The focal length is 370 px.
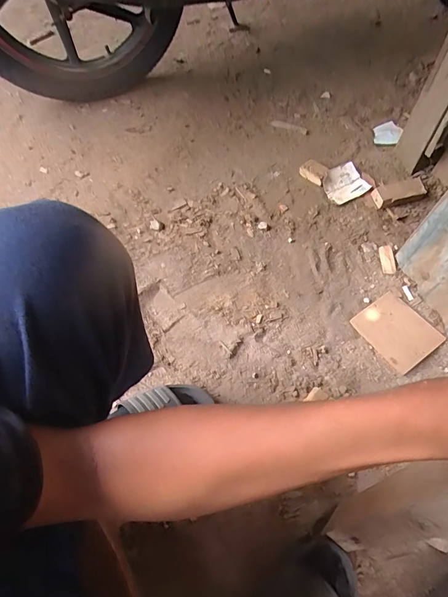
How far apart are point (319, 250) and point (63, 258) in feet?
2.268

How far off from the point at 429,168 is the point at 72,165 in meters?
0.900

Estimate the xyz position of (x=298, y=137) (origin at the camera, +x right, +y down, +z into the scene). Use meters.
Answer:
(0.200, -0.431, 0.997)

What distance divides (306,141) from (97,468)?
968 millimetres

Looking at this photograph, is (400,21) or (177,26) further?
(400,21)

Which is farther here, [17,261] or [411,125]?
[411,125]

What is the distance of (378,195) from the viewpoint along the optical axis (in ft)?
2.883

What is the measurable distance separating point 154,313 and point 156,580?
435 millimetres

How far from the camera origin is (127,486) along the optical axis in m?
0.245

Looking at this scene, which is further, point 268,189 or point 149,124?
point 149,124

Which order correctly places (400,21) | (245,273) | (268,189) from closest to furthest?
(245,273) → (268,189) → (400,21)

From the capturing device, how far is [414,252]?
2.419 feet

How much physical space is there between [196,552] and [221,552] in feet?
0.132

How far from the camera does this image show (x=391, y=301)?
29.66 inches

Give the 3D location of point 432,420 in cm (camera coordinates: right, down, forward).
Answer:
(9.7, 5.7, 17.4)

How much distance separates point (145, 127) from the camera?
1005 millimetres

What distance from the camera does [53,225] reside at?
24.1cm

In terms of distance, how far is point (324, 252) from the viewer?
2.748 feet

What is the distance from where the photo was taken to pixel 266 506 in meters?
0.588

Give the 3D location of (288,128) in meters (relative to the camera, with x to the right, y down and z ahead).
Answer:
(0.174, -0.459, 1.007)

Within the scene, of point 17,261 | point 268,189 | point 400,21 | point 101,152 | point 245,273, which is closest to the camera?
point 17,261

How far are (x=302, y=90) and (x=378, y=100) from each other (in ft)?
0.732

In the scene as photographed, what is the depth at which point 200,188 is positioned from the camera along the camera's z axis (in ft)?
3.025
